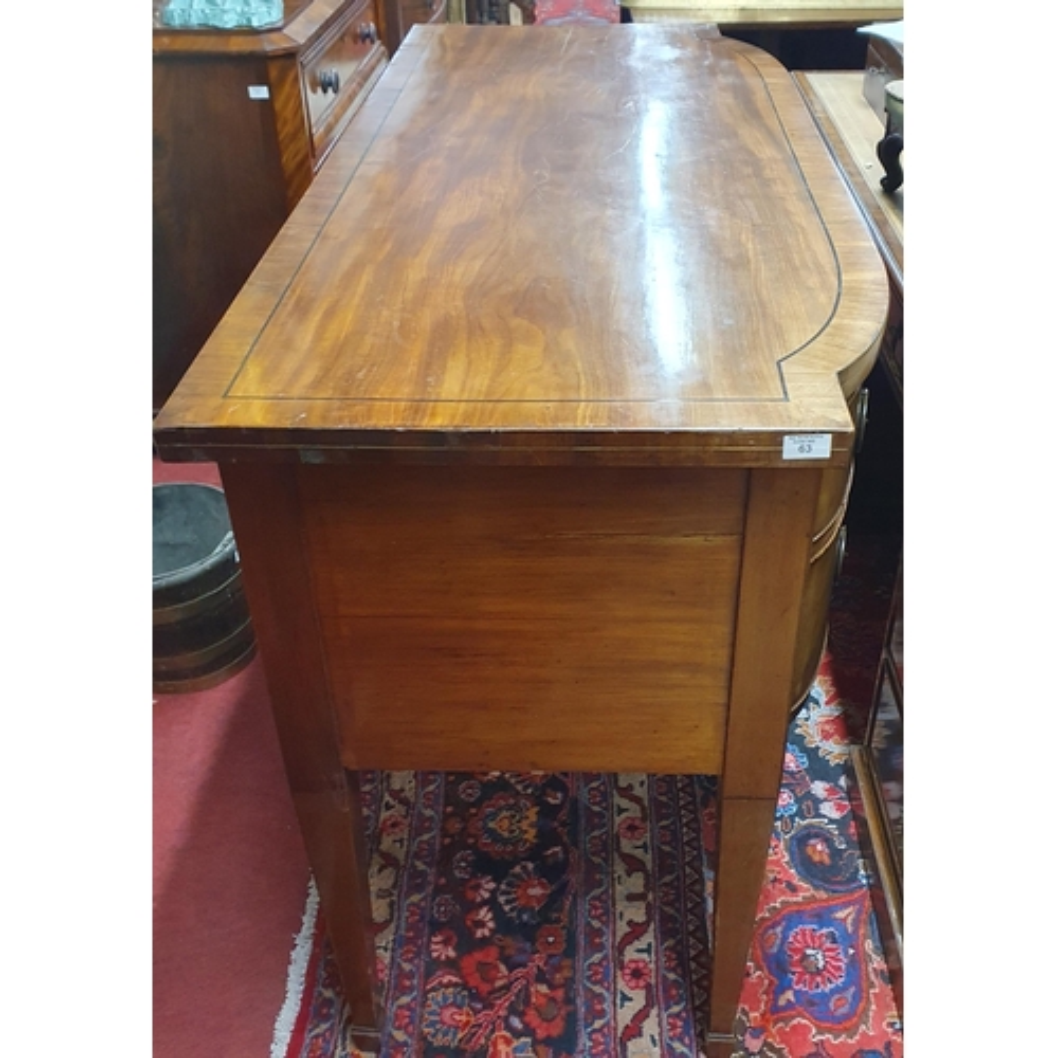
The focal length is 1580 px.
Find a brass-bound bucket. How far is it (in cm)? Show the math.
Location: (197, 591)
Edge pixels: (191, 483), (202, 688)
Span in pixels = √((202 − 191)² + (688 − 483)²) = 205 px
Physical span ≈ 38.8 cm
Distance = focal length × physical span / span in pixels = 1580 × 38.8 / 205 = 299.0 cm
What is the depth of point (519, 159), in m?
2.312
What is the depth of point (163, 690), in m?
3.009
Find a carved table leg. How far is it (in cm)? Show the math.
Location: (307, 718)
Edge pixels: (252, 464), (375, 1048)
Span in pixels = √((375 − 252)² + (1048 − 464)²) = 597 px
Physical span ≈ 72.4 cm
Distance = focal length × physical span / span in pixels = 1580 × 72.4 / 597 = 191.6 cm
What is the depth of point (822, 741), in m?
2.836
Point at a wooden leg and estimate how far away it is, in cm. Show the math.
Location: (758, 716)
Edge pixels: (716, 1054), (788, 470)
Span in pixels = √((788 − 716)² + (1054 − 470)²) = 588 px
Physical span ≈ 69.9 cm
Distance = focal length × physical span / span in pixels = 1580 × 69.9 / 588 = 187.8 cm
